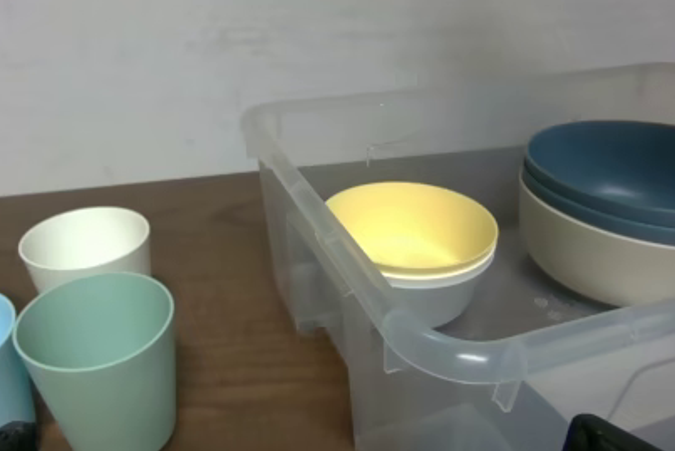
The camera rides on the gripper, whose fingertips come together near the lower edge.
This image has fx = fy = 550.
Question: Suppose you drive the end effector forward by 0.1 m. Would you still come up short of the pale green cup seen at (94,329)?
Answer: Yes.

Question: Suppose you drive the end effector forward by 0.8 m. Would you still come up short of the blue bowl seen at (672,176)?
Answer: No.

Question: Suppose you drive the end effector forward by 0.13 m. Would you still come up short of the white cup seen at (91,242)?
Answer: Yes.

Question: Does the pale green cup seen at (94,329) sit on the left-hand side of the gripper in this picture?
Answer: Yes.

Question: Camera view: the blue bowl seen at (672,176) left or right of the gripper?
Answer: Right.

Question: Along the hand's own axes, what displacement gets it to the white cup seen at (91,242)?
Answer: Left by 134 mm, down by 81 mm and forward by 261 mm.

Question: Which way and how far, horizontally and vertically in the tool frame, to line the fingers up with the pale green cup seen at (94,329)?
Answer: Left by 110 mm and down by 102 mm.

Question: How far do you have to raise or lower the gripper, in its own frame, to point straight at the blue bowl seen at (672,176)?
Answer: Down by 57 mm.

